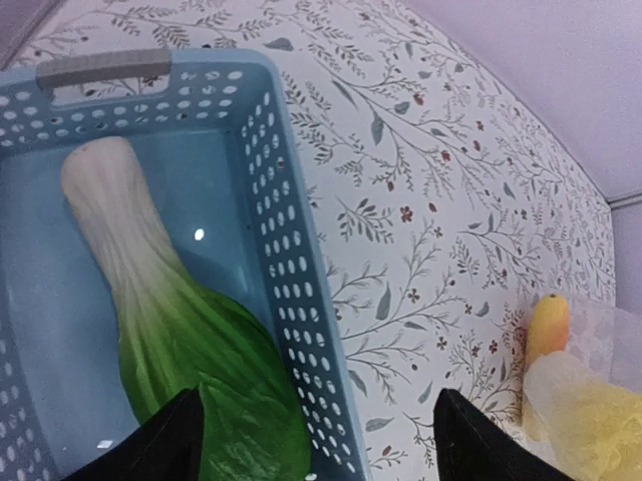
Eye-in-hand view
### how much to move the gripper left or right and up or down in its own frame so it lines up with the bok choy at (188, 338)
To line the gripper up with the bok choy at (188, 338) in its own frame, it should move 6.8 centimeters to the left and 3.1 centimeters down.

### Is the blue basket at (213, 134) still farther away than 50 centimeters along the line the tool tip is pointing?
no

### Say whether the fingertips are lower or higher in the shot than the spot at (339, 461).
The fingertips are higher in the shot.

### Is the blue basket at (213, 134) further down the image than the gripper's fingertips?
No.

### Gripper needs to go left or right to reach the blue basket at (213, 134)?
Compared with the jaws, the blue basket at (213, 134) is off to the left.

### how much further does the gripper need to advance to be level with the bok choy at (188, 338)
In the pointing direction, the distance still to close between the jaws and the bok choy at (188, 338) is 6.2 centimeters.

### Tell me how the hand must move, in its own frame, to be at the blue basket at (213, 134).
Using the gripper's own axes, the move from the fingertips to the blue basket at (213, 134) is 8.3 centimeters to the left, 5.0 centimeters up and 19.8 centimeters forward.

